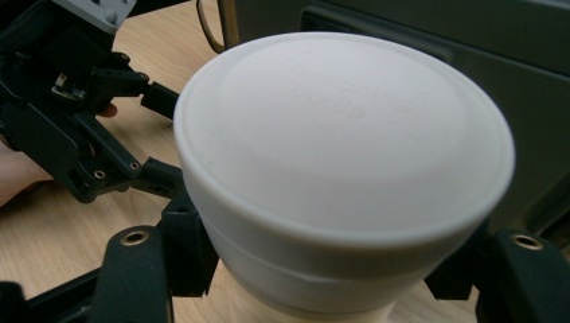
estimated 3D distance, the surface at (47, 96) to the surface at (45, 221) (centimetres): 8
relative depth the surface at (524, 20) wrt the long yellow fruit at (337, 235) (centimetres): not found
